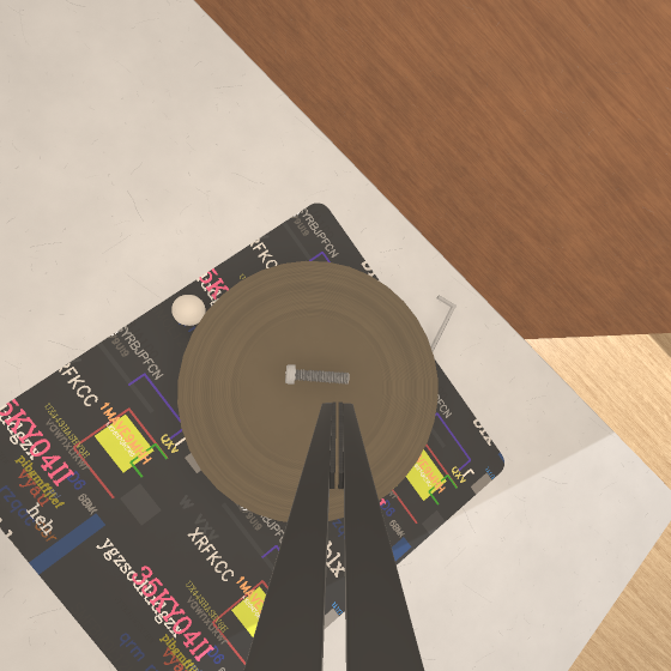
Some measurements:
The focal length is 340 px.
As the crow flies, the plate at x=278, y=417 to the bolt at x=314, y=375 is 5.6 centimeters.
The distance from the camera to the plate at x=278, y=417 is 34.2 centimeters.
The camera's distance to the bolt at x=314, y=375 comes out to 33.6 centimeters.
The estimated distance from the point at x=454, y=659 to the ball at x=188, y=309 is 45.1 centimeters.
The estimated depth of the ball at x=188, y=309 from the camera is 31.0 centimeters.
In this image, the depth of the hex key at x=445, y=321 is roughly 37.4 centimeters.
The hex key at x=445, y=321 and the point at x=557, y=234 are 43.4 centimeters apart.
